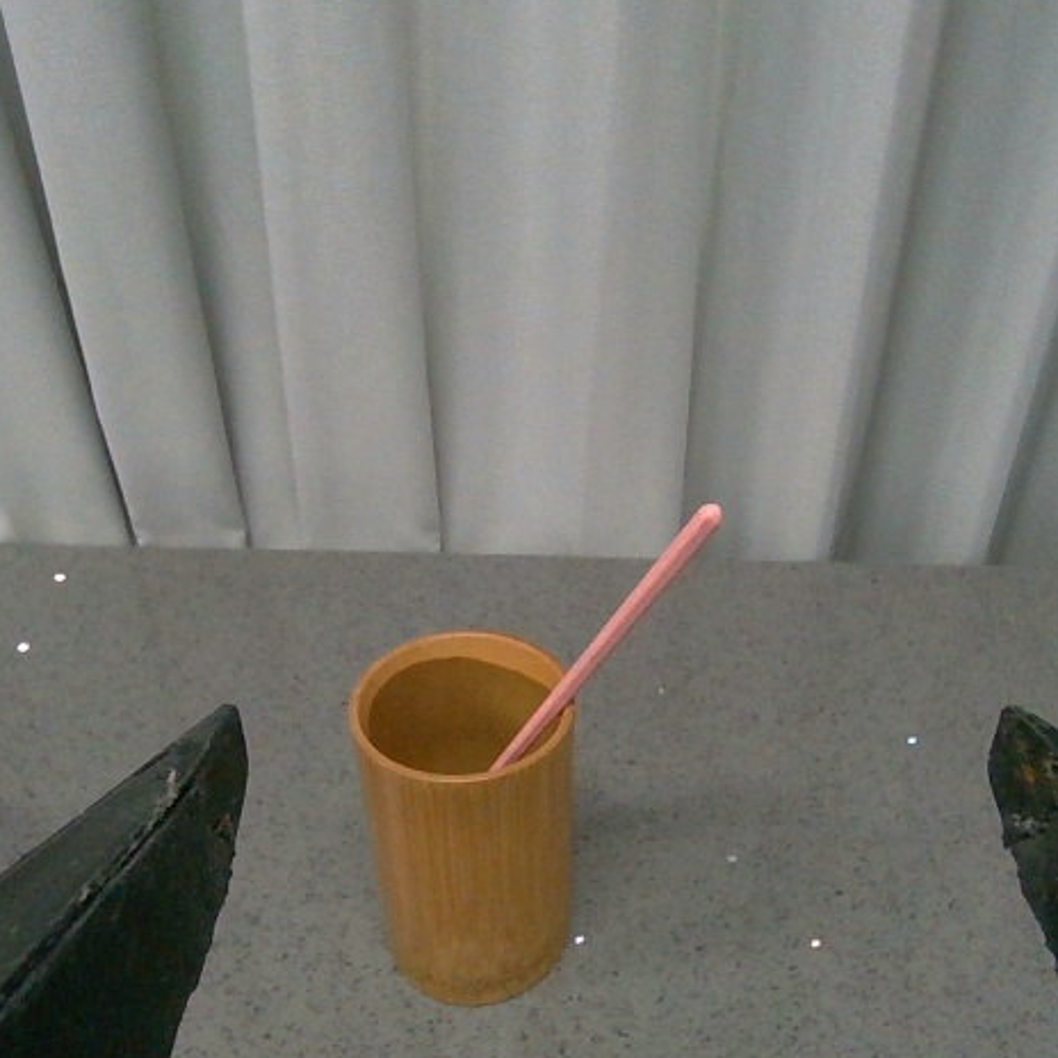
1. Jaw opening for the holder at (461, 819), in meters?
Approximately 0.074 m
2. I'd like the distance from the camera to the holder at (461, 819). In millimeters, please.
Approximately 300 mm
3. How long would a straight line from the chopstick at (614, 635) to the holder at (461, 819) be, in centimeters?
Approximately 7.9 cm
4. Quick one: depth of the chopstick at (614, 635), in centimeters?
Approximately 30.0 cm
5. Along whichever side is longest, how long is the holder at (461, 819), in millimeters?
Approximately 145 mm
